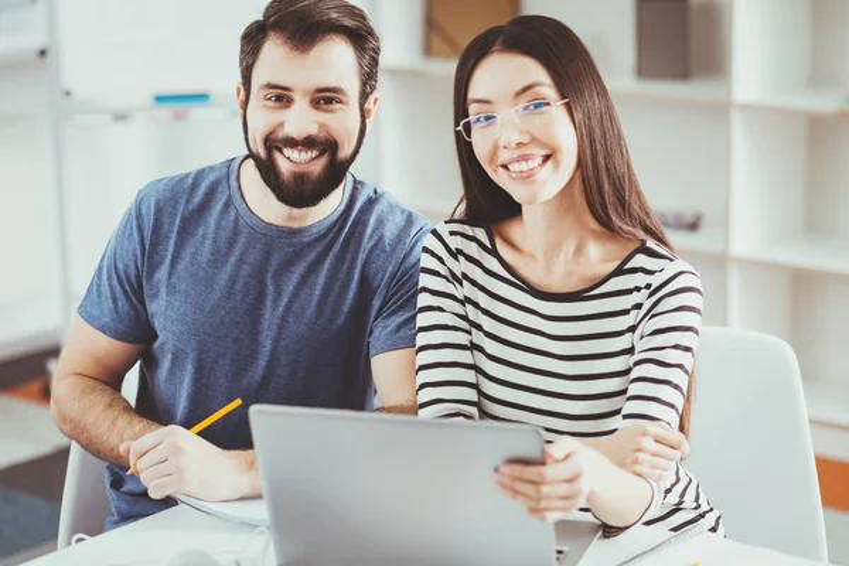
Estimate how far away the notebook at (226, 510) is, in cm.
160.7
